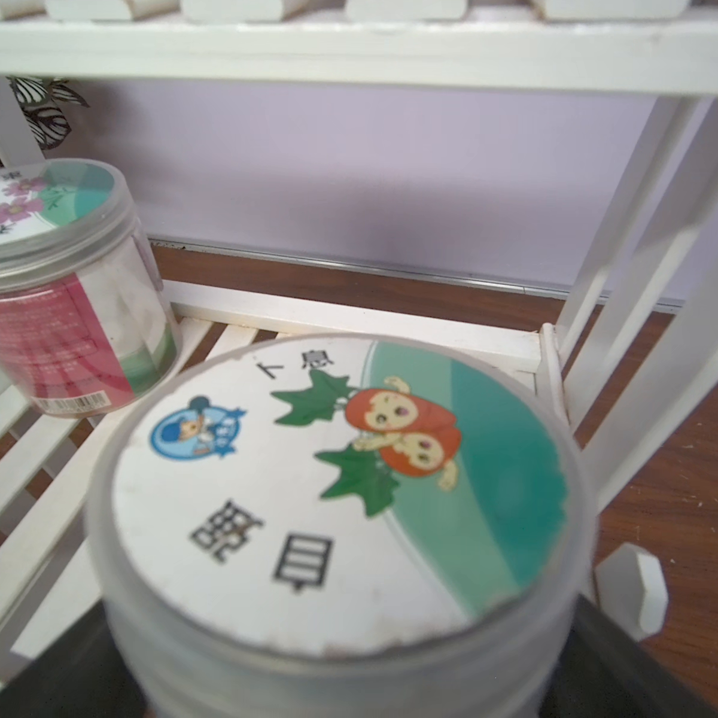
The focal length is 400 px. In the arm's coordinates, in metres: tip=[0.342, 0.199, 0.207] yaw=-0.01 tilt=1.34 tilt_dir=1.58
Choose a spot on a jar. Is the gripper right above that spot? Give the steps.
Jar: at (30, 248)
Spot straight below the gripper: (349, 594)
Error right in the picture: about -0.116 m
Error up in the picture: about 0.101 m
Picture right, in the arm's axes = (cos(yaw), sin(yaw)) = (cos(-0.01), sin(-0.01)) = (1.000, -0.010)
Picture up, in the arm's axes = (-sin(yaw), cos(yaw)) = (0.010, 1.000)
Move = error right * picture right + error up * picture up = -0.116 * (1.000, -0.010) + 0.101 * (0.010, 1.000) = (-0.115, 0.102) m
Target = tip + move = (0.342, 0.199) + (-0.115, 0.102) = (0.227, 0.301) m
Length of the move = sqrt((-0.115)^2 + 0.102^2) = 0.154 m
Lined up (within 0.02 m)? 0.154 >= 0.02, so no
